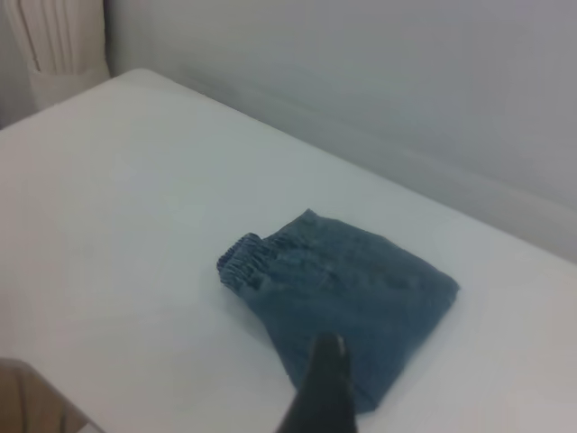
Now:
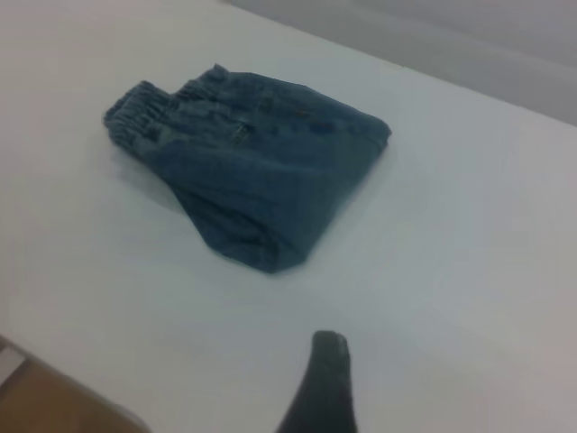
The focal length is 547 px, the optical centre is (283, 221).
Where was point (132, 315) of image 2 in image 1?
out of view
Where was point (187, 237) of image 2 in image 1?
[276, 373]
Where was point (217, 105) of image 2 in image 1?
[308, 253]
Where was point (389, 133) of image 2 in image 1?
[458, 288]
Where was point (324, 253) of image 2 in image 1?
[393, 400]
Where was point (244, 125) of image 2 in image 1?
[330, 274]
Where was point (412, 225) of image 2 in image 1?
[475, 380]
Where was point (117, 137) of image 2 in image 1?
[226, 283]
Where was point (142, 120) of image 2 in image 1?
[248, 269]
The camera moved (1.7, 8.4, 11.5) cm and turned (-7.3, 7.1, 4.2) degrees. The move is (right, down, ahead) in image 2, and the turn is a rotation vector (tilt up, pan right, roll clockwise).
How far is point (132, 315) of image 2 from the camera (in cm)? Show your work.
In image 1: out of view, so can't triangulate
Depth by eye ≈ 50.0 cm
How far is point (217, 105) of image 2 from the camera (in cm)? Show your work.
In image 1: (308, 253)
Lens distortion: small
Without the rotation = (308, 253) rotated by (7.3, -7.1, -4.2) degrees = (240, 184)
Parallax in y = 184 - 105 = 79 px
Pixels from centre = 184 - 221 = -37 px
Depth = (focal length × move down - pixels from centre × move ahead) / parallax = (547 × 8.4 - (-37) × 11.5) / 79 = (4594.8 - (-425.5)) / 79 = 5020.3 / 79 = 63.5 cm
